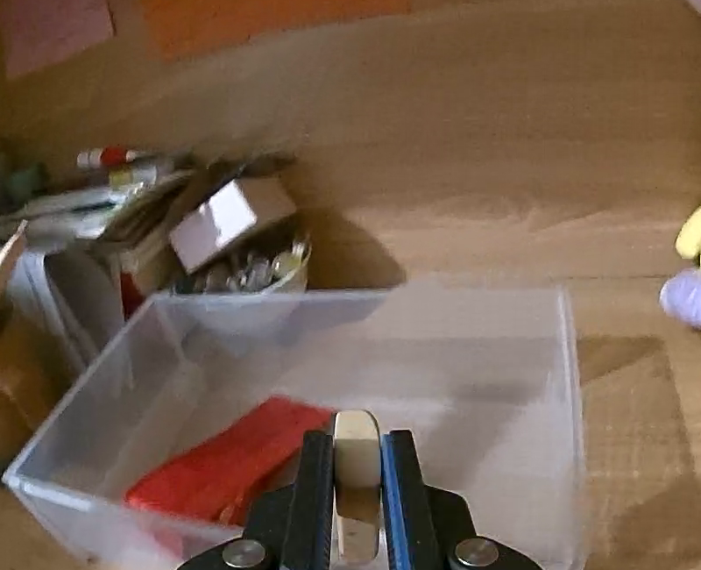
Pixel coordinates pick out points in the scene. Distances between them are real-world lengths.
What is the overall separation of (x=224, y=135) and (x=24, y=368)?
0.234 meters

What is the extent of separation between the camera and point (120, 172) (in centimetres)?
40.6

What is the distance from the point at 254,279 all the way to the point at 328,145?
0.114m

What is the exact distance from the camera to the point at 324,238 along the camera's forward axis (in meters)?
0.439

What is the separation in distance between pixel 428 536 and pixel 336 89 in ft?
1.124

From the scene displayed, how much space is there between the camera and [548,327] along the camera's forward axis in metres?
0.275

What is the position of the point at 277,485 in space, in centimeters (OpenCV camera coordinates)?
(-3.9, 10.6, 27.1)

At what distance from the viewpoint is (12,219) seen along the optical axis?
381 mm

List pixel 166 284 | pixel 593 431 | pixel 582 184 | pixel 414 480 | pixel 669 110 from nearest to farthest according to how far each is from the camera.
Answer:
pixel 414 480
pixel 593 431
pixel 669 110
pixel 582 184
pixel 166 284

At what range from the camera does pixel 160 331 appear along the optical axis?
13.44 inches

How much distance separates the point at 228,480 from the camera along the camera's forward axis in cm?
26.4

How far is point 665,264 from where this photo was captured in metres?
0.365

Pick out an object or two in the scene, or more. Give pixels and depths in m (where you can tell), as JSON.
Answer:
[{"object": "small beige stick", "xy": [357, 429], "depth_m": 0.122}, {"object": "red packet", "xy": [229, 460], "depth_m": 0.280}, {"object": "clear box", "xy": [570, 398]}]

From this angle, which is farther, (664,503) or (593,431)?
(593,431)

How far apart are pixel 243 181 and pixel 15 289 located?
0.185 metres

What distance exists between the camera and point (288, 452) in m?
0.288

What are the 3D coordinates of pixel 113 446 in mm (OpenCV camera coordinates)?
(-140, 94, 287)

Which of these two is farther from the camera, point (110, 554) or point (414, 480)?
point (110, 554)
